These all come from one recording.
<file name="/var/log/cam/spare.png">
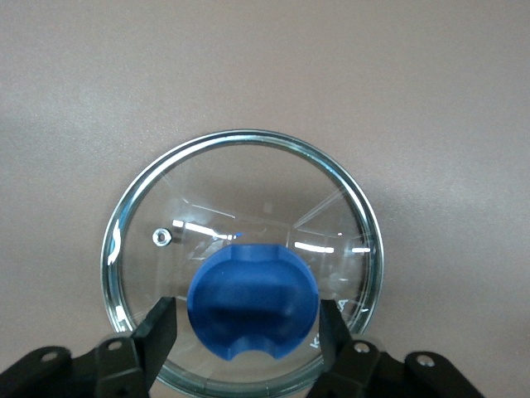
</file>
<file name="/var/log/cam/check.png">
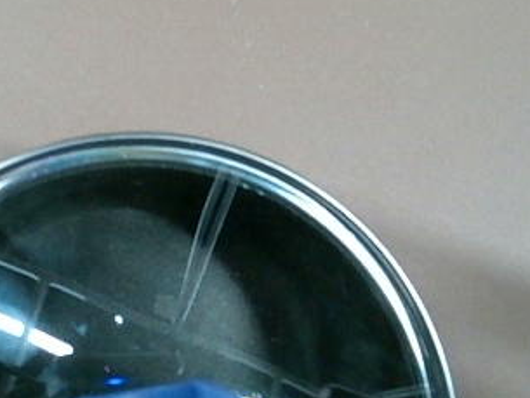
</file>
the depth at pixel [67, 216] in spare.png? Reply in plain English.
18.8 cm, roughly.
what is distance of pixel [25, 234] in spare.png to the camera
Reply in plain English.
It's about 18.7 cm away.
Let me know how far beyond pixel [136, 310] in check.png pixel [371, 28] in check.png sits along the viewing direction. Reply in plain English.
Pixel [371, 28] in check.png sits 5.6 cm further back.
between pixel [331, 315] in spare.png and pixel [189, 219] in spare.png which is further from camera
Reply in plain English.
Pixel [189, 219] in spare.png is further.
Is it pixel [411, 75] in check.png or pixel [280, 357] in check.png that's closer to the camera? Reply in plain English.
Pixel [280, 357] in check.png is closest.
